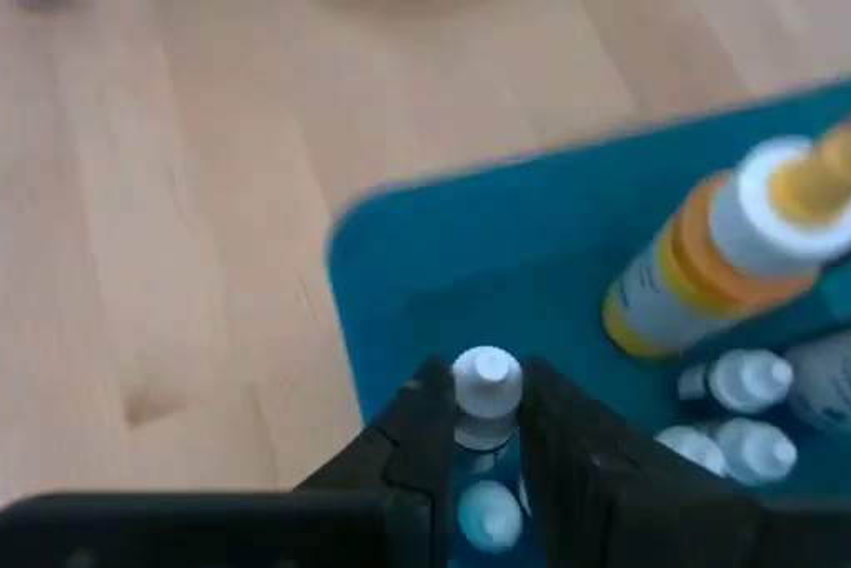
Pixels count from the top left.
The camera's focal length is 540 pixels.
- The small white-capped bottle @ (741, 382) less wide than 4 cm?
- Yes
